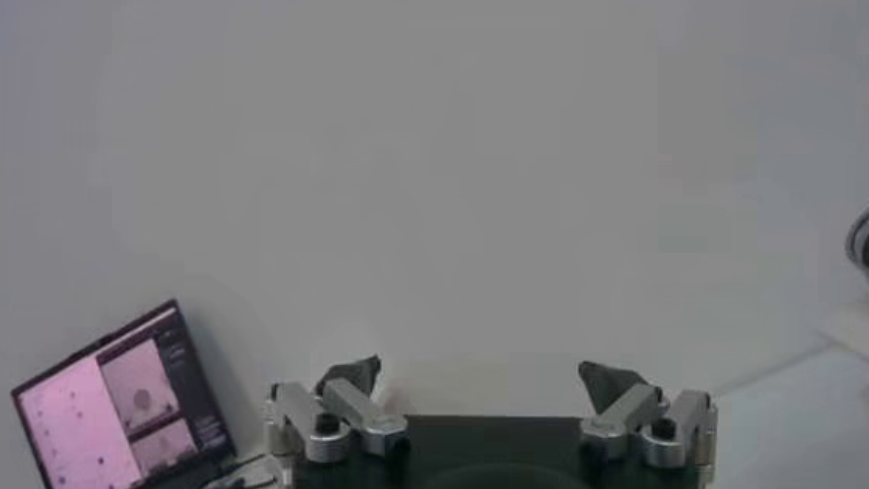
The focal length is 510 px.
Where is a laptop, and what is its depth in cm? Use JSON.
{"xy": [110, 413], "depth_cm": 80.2}
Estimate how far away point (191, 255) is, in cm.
77.9
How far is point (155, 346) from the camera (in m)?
0.771
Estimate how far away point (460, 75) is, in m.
0.665
